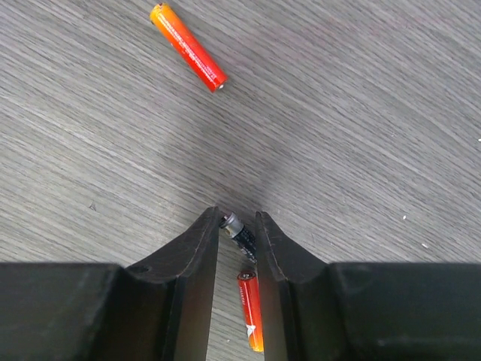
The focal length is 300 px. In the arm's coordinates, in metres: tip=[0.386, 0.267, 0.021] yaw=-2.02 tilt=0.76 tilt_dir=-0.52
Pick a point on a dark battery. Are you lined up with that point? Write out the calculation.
Dark battery: at (234, 229)
Going straight down, the gripper lands at: (236, 215)
Gap right in the picture ≈ -0.001 m
Gap up in the picture ≈ -0.006 m
Picture right, in the arm's axes = (cos(yaw), sin(yaw)) = (cos(-2.02), sin(-2.02)) = (-0.434, -0.901)
Picture up, in the arm's axes = (-sin(yaw), cos(yaw)) = (0.901, -0.434)
Move = gap right × picture right + gap up × picture up = -0.001 × (-0.434, -0.901) + (-0.006) × (0.901, -0.434) = (-0.005, 0.004) m
Target = tip + move = (0.386, 0.267) + (-0.005, 0.004) = (0.381, 0.271) m
Distance to move = √((-0.005)² + 0.004²) = 0.006 m
Lined up (within 0.02 m)? 0.006 < 0.02, so yes
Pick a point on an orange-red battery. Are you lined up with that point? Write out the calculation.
Orange-red battery: at (164, 18)
Going straight down, the gripper lands at: (236, 215)
Gap right in the picture ≈ -0.032 m
Gap up in the picture ≈ 0.090 m
Picture right, in the arm's axes = (cos(yaw), sin(yaw)) = (cos(-2.02), sin(-2.02)) = (-0.434, -0.901)
Picture up, in the arm's axes = (-sin(yaw), cos(yaw)) = (0.901, -0.434)
Move = gap right × picture right + gap up × picture up = -0.032 × (-0.434, -0.901) + 0.090 × (0.901, -0.434) = (0.095, -0.010) m
Target = tip + move = (0.386, 0.267) + (0.095, -0.010) = (0.481, 0.257) m
Distance to move = √(0.095² + (-0.010)²) = 0.096 m
Lined up (within 0.02 m)? 0.096 ≥ 0.02, so no
